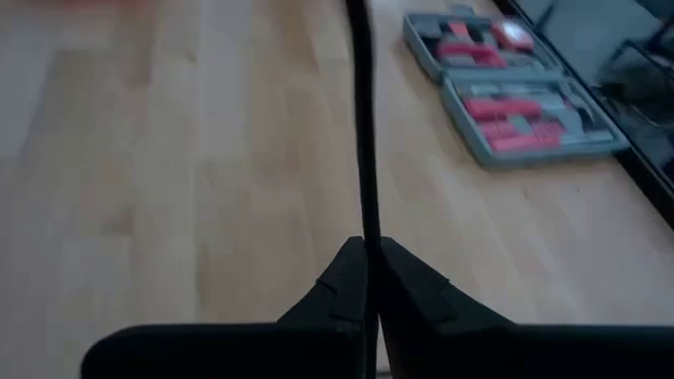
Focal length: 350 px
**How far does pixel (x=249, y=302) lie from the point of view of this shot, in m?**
0.239

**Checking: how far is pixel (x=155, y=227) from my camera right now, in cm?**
25.6

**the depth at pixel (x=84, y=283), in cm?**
22.5

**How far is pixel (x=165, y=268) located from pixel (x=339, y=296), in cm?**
21.5

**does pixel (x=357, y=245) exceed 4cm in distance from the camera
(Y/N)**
Y

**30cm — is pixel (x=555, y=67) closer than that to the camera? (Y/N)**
N

